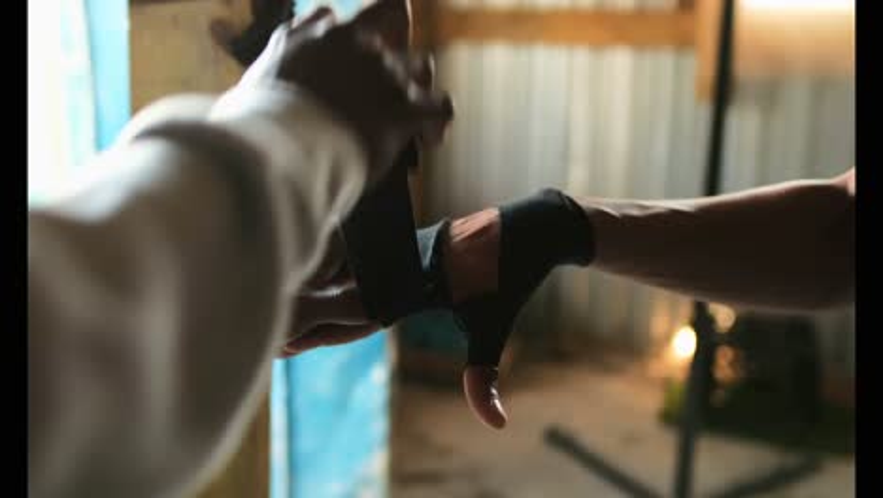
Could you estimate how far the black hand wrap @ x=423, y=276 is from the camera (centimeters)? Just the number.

117.2

